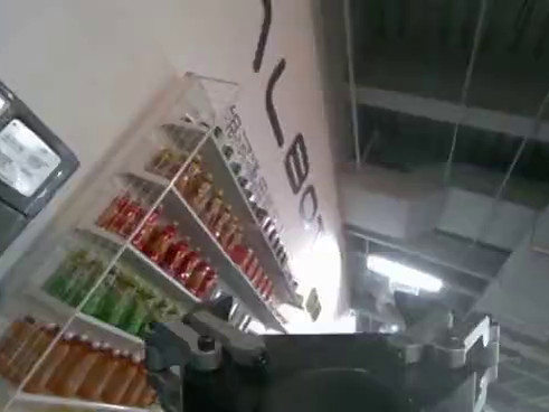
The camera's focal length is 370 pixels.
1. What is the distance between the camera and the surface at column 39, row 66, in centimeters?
139 centimeters
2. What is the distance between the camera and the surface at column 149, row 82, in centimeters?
185 centimeters
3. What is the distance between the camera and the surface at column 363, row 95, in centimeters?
414 centimeters
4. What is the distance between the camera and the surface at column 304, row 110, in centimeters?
352 centimeters
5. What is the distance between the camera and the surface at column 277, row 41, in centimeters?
278 centimeters
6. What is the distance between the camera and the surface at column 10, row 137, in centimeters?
56 centimeters
